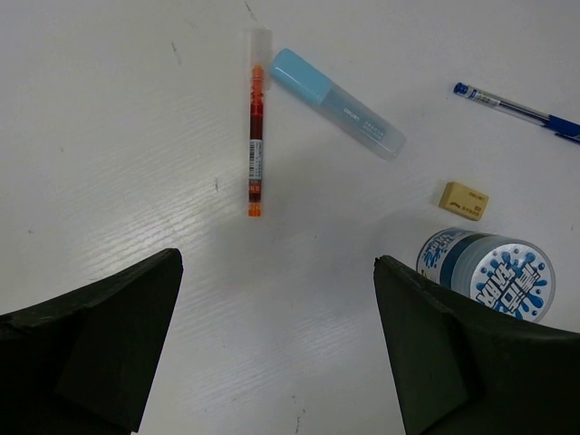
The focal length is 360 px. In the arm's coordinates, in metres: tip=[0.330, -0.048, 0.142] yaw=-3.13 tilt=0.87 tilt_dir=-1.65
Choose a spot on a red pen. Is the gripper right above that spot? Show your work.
Red pen: at (256, 136)
Going straight down, the gripper lands at: (265, 239)
Gap right in the picture: about -0.007 m
Gap up in the picture: about 0.077 m
Picture right, in the arm's axes = (cos(yaw), sin(yaw)) = (cos(-3.13), sin(-3.13)) = (-1.000, -0.012)
Picture up, in the arm's axes = (-sin(yaw), cos(yaw)) = (0.012, -1.000)
Move = gap right * picture right + gap up * picture up = -0.007 * (-1.000, -0.012) + 0.077 * (0.012, -1.000) = (0.008, -0.077) m
Goal = tip + move = (0.330, -0.048) + (0.008, -0.077) = (0.338, -0.125) m
Length of the move = sqrt(0.008^2 + (-0.077)^2) = 0.077 m
Lined up (within 0.02 m)? 0.077 >= 0.02, so no
